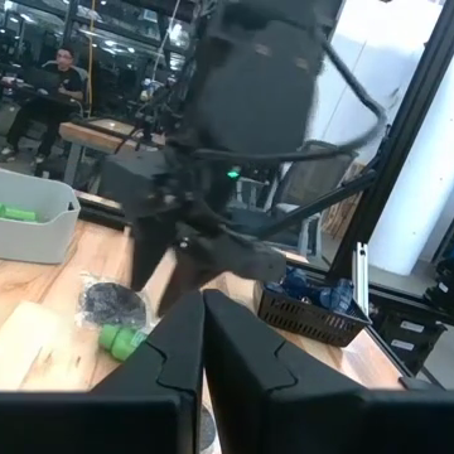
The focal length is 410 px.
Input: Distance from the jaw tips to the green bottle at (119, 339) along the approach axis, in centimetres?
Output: 24.3
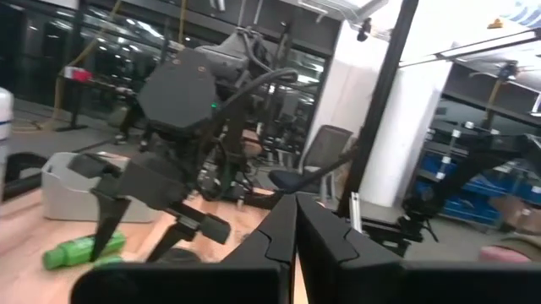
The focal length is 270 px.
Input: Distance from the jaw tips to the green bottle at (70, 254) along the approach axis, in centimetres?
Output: 19.4
